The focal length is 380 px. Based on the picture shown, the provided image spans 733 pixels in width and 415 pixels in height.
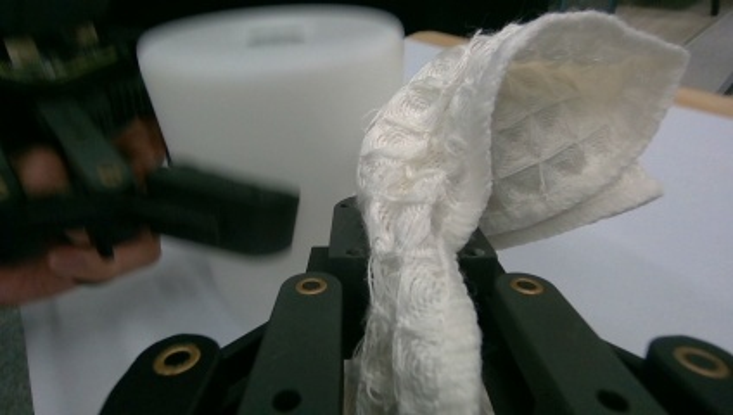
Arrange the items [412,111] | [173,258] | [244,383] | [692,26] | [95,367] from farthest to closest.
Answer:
[692,26] > [173,258] > [95,367] > [412,111] > [244,383]

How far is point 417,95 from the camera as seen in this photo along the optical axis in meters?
0.09

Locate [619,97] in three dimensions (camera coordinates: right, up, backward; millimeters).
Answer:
(70, 30, -102)

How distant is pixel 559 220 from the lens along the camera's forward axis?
0.13 meters

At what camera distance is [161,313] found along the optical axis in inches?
8.77

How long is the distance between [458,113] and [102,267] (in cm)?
16.6

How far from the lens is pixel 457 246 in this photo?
0.260 feet

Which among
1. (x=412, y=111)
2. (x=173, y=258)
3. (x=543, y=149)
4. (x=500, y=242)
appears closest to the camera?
(x=412, y=111)

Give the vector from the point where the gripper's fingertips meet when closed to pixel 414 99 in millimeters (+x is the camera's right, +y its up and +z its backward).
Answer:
(3, 33, 22)

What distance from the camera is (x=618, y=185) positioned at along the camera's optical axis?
0.388ft

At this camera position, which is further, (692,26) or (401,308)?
(692,26)

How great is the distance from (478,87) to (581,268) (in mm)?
184

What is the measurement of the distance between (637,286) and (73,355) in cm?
31.5

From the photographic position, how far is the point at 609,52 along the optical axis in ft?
0.30

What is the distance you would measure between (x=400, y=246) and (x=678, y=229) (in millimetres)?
246

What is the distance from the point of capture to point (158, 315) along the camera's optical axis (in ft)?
0.73

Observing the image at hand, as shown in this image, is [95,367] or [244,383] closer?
[244,383]

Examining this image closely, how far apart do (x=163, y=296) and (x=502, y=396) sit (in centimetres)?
22.4

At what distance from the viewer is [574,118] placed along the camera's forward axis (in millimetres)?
110

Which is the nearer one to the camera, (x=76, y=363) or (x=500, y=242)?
(x=500, y=242)

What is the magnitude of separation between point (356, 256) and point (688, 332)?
19.7 centimetres

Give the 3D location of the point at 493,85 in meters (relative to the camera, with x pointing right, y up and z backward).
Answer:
(0.026, 0.024, -0.075)

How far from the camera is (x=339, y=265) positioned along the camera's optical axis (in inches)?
3.17

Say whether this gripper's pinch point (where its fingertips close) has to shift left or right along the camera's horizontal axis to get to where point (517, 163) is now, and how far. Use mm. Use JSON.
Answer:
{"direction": "right", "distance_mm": 41}

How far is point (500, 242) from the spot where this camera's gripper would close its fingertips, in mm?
51

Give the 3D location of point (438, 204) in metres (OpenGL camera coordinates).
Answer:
(0.015, 0.000, -0.079)

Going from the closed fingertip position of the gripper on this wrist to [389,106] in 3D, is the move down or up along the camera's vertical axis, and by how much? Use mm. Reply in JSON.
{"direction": "up", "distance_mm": 31}
